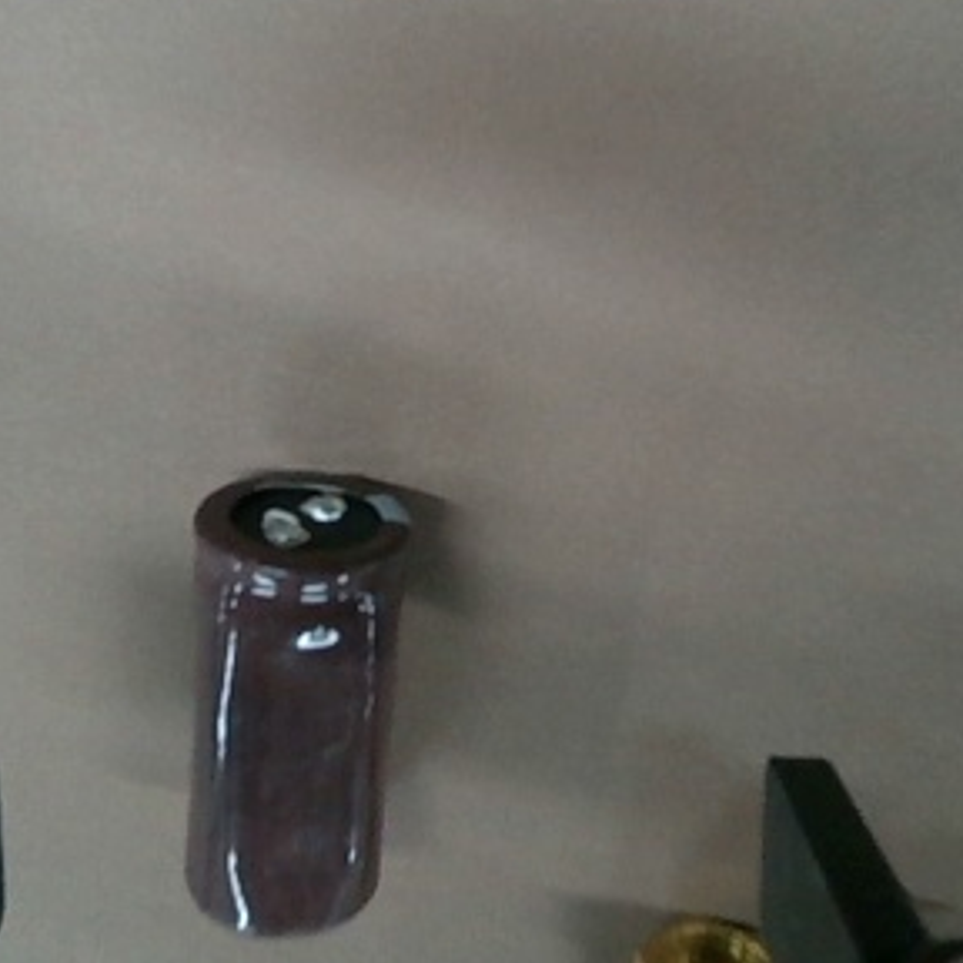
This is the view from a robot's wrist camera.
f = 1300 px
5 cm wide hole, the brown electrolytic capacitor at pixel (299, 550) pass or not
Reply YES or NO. YES.
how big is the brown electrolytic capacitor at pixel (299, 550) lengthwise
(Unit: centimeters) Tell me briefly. End to end, the brown electrolytic capacitor at pixel (299, 550) spans about 7 cm.
